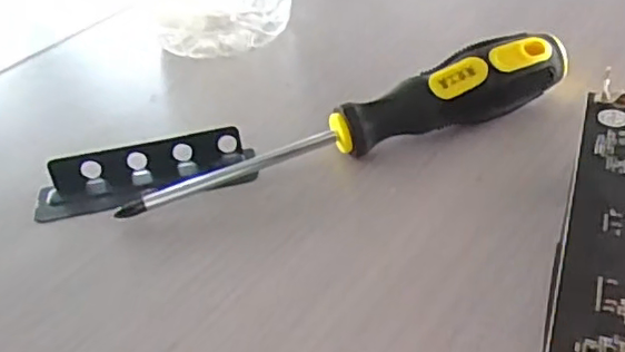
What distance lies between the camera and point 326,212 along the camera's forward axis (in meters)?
0.265

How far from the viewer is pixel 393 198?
26.7 centimetres

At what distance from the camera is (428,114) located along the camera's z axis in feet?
0.923

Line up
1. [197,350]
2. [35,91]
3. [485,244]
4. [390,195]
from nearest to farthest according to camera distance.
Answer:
[197,350], [485,244], [390,195], [35,91]

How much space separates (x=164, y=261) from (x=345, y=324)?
76 millimetres

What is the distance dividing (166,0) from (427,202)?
23.7 centimetres

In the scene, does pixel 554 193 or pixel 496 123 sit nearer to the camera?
pixel 554 193

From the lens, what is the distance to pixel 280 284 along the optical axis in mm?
234

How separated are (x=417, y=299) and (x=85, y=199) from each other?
0.499 feet

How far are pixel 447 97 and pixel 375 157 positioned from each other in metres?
0.040

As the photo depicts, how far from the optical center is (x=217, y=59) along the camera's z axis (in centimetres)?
37.7

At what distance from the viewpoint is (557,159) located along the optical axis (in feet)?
0.899

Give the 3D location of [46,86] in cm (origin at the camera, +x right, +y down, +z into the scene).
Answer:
(-15.1, -5.1, 37.5)

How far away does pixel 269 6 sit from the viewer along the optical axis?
16.12 inches

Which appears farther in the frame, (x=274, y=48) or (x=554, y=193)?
(x=274, y=48)

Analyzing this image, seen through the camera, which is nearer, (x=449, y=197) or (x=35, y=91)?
(x=449, y=197)

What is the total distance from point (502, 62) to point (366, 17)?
154mm

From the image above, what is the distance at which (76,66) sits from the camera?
0.390 metres

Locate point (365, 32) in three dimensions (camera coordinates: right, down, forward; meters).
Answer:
(0.032, -0.087, 0.402)

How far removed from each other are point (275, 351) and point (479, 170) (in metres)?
0.118

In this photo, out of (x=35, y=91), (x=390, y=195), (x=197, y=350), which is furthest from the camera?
(x=35, y=91)

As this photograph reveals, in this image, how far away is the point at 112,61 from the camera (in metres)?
0.387

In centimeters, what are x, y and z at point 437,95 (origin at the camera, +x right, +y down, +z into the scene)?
(5.3, -3.4, 27.9)
